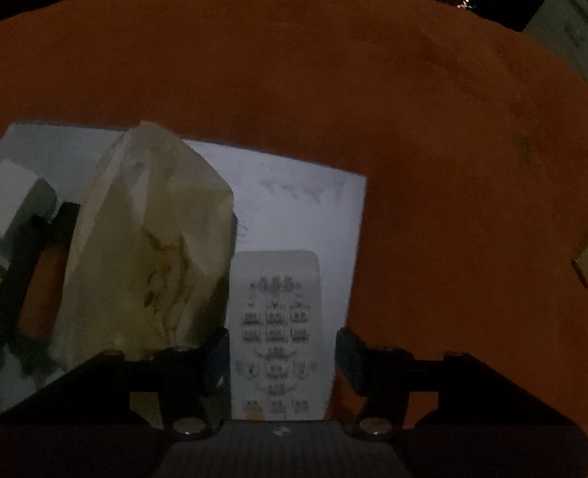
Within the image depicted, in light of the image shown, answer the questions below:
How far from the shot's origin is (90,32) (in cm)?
30.9

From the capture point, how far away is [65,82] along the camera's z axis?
274 mm

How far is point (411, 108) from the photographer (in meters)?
0.281

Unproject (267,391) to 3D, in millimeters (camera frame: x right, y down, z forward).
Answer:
(-11, 65, 125)

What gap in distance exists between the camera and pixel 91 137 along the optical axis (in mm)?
214

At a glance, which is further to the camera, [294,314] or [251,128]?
[251,128]

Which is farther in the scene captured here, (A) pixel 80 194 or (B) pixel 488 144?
(B) pixel 488 144

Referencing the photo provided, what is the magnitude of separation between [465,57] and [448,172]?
0.207m

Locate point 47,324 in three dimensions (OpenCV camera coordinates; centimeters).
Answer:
(-14.4, 4.6, 14.1)

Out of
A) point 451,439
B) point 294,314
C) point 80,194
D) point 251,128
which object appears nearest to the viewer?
point 451,439

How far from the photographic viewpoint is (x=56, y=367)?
5.85 inches

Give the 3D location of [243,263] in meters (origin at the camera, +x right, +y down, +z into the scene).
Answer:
(-0.023, 0.011, 0.141)

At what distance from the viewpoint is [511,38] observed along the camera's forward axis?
0.362 m

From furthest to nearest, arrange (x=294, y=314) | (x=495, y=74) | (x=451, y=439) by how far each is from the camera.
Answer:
(x=495, y=74) → (x=294, y=314) → (x=451, y=439)

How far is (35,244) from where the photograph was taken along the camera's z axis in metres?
0.156

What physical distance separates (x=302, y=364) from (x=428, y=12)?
19.29 inches

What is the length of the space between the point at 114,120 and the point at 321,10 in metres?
0.280

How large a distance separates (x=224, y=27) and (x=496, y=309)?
40.1 centimetres

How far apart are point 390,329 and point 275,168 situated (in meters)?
0.135

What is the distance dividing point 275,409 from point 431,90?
0.329 meters

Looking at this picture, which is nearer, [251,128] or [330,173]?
[330,173]

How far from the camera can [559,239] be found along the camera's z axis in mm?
253

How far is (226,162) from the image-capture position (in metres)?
0.207
